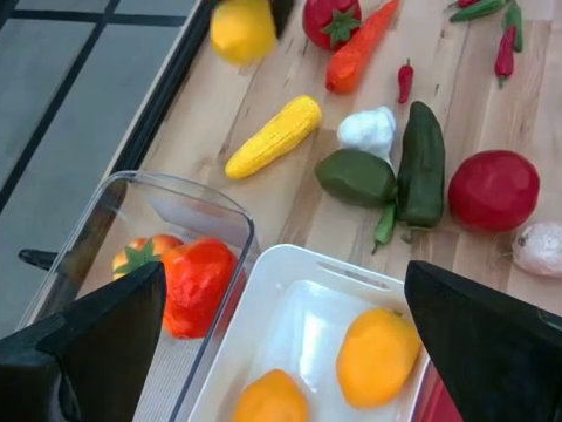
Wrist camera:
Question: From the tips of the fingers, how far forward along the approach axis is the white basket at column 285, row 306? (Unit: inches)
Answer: Something like 8.0 inches.

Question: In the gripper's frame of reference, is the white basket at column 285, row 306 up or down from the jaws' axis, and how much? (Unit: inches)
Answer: Shift 5.6 inches down.

